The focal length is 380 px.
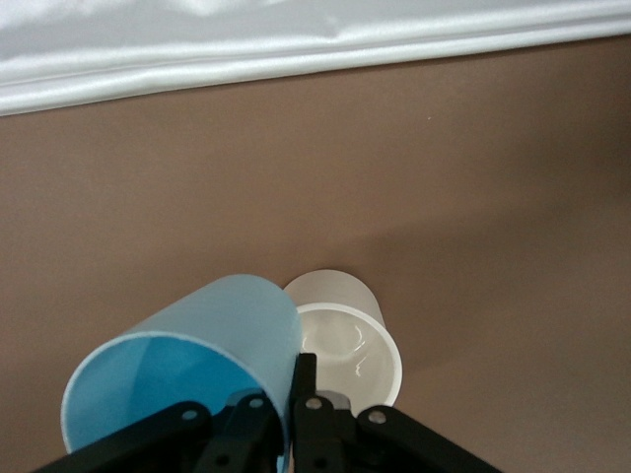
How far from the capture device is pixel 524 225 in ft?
0.953

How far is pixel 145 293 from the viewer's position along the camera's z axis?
1.043ft

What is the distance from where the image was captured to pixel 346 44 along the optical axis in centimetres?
26.1

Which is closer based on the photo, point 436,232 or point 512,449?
point 436,232

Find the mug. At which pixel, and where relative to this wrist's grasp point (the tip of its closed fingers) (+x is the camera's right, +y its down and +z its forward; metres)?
(345, 340), offset (0.032, 0.018, 0.142)

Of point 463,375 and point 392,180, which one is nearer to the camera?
point 392,180

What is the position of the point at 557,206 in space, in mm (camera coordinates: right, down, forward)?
(180, -26, 286)

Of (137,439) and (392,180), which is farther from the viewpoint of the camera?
(392,180)

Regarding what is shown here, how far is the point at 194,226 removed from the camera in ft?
0.994

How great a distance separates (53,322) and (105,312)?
0.159 ft

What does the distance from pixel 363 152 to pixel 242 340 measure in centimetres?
20.1

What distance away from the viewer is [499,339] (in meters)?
0.312

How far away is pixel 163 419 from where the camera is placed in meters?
0.107

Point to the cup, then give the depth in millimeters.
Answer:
[187, 366], 179 millimeters

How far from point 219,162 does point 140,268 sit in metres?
0.111

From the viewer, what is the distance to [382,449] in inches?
4.04

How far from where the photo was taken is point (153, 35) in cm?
26.8

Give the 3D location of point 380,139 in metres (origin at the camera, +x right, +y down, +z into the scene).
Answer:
(0.045, -0.075, 0.282)
